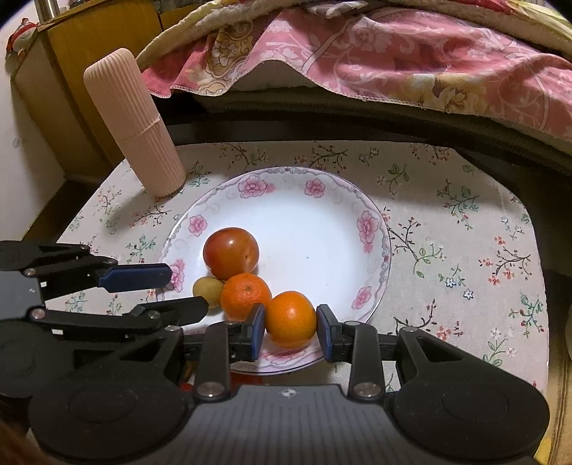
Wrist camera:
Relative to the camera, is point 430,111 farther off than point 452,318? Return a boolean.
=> true
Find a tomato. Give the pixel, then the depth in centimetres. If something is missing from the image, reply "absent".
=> 231,253, 18.4 cm
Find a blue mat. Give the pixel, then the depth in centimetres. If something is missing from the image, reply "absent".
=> absent
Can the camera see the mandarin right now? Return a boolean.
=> true
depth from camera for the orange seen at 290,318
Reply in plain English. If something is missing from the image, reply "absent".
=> Close to 13.4 cm.
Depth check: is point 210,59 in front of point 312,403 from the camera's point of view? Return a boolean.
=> false
